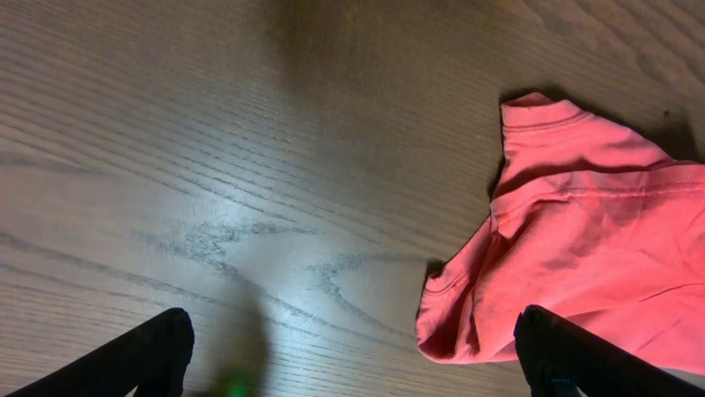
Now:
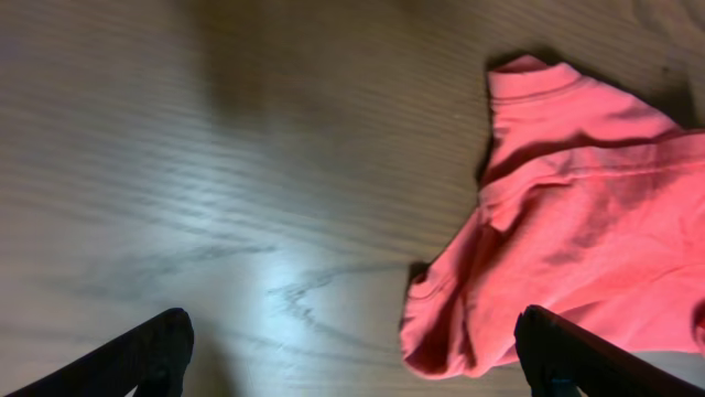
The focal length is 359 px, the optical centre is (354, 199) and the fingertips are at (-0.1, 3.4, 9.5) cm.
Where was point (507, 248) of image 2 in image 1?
[511, 252]
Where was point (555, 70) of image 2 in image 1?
[557, 105]
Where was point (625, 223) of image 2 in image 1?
[616, 238]
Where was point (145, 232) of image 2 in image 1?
[220, 205]
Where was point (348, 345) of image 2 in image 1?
[369, 324]
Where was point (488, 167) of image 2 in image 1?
[499, 182]
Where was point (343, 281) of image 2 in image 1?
[370, 267]
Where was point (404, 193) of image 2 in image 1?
[428, 197]
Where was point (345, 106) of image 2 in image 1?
[386, 121]
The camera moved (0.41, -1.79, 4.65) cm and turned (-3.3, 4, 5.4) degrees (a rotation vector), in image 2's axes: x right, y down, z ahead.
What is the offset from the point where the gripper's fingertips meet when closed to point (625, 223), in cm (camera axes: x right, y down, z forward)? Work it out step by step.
Match in image 1: (616, 238)
Lens distortion: small
Corrected for the turn = (616, 238) rotated by (3.3, -4, -5.4) degrees = (580, 193)
Disparity in x = 580 - 625 = -45 px
Pixels from centre = 580 - 354 = 226 px
Depth = (focal length * move right - pixels from centre * move ahead) / disparity = (359 * 0.41 - 226 * 4.65) / (-45) = (147.19 - 1050.9) / (-45) = -903.71 / (-45) = 20.1 cm
Right of the camera = (x - centre x) * depth / focal length = (625 - 354) * 20.1 / 359 = 15.2 cm
Down from the camera = (y - centre y) * depth / focal length = (223 - 199) * 20.1 / 359 = 1.3 cm
From the fingertips = (right, down, depth) - fingertips = (15.2, 1.3, 20.1) - (-0.1, 3.4, 9.5) = (15.3, -2.1, 10.6) cm
Between the fingers? no
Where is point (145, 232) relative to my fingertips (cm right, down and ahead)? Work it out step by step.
Match in image 1: (220, 205)
Lens distortion: small
Corrected for the turn = (220, 205) rotated by (3.3, -4, -5.4) degrees = (191, 198)
Disparity in x = 191 - 145 = 46 px
Pixels from centre = 191 - 354 = -163 px
Depth = (focal length * move right - pixels from centre * move ahead) / disparity = (359 * 0.41 - (-163) * 4.65) / 46 = (147.19 - (-757.95)) / 46 = 905.14 / 46 = 19.7 cm
Right of the camera = (x - centre x) * depth / focal length = (145 - 354) * 19.7 / 359 = -11.5 cm
Down from the camera = (y - centre y) * depth / focal length = (232 - 199) * 19.7 / 359 = 1.8 cm
From the fingertips = (right, down, depth) - fingertips = (-11.5, 1.8, 19.7) - (-0.1, 3.4, 9.5) = (-11.4, -1.6, 10.2) cm
Between the fingers? no
